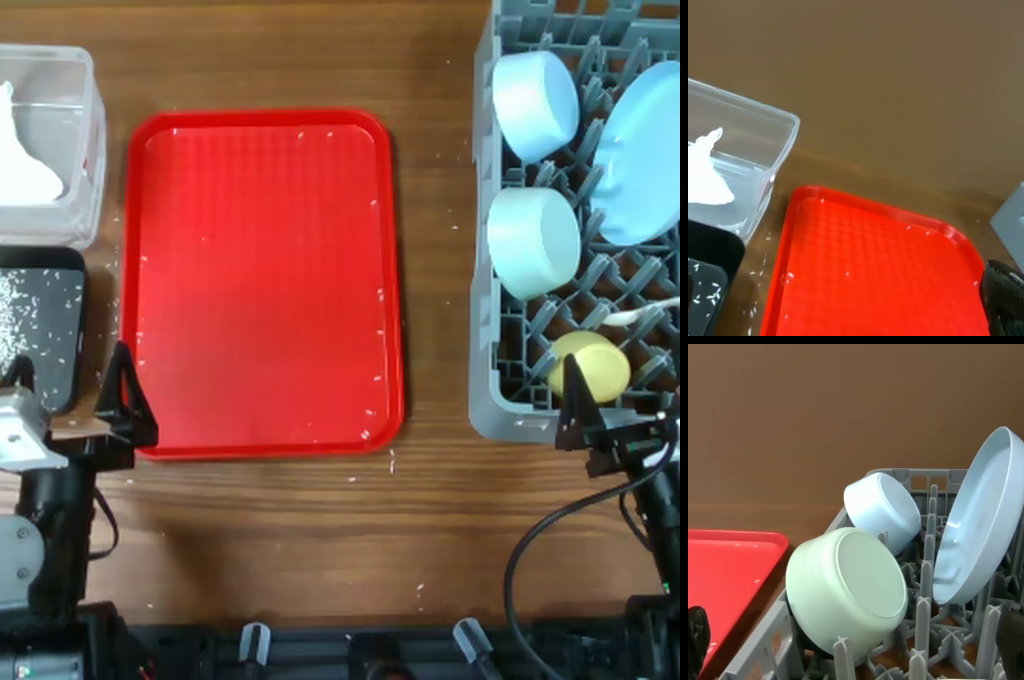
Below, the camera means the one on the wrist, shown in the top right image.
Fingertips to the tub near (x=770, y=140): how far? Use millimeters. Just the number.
380

